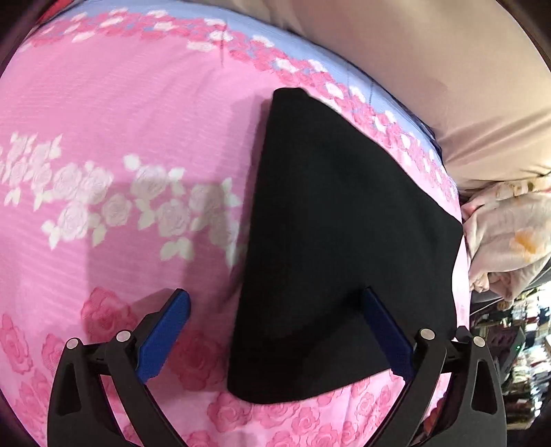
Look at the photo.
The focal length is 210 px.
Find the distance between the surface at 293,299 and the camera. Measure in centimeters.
Close to 10.6 centimeters.
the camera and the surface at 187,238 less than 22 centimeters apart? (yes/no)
yes
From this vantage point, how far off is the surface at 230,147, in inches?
It's roughly 6.1 inches from the lens.
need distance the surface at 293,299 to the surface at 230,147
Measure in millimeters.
120 millimeters or so.
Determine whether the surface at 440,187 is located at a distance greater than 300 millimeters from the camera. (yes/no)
yes
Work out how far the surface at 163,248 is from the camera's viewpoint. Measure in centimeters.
Around 11.3 centimeters.
